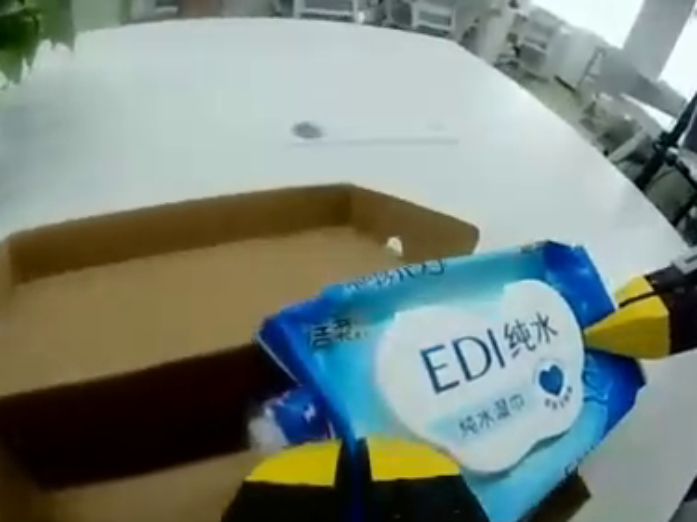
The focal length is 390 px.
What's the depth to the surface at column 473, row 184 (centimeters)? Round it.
49 centimeters
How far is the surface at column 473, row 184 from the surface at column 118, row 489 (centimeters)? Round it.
49 centimeters
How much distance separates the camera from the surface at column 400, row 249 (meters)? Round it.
0.29 meters
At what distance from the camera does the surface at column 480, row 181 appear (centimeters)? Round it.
50 centimeters
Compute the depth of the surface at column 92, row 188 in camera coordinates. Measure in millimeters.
339 millimeters
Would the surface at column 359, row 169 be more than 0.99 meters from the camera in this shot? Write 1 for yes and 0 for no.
0
